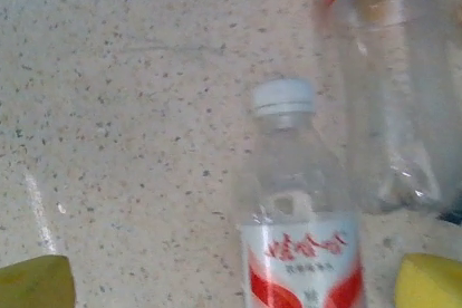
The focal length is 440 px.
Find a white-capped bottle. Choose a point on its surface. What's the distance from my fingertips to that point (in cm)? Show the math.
Where the fingertips would meet: at (233, 276), depth ≈ 9.3 cm
White-capped bottle: at (301, 260), depth ≈ 19.7 cm
Ahead = object depth - fingertip depth = 19.7 - 9.3 = 10.4 cm
Right of the fingertips ≈ 3.2 cm
Down from the fingertips ≈ 3.2 cm
Distance = sqrt(ahead^2 + right^2 + down^2) = sqrt(10.4^2 + 3.2^2 + 3.2^2) = 11.3 cm
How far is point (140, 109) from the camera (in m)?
0.28
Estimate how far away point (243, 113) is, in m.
0.27
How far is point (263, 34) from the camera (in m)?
0.28
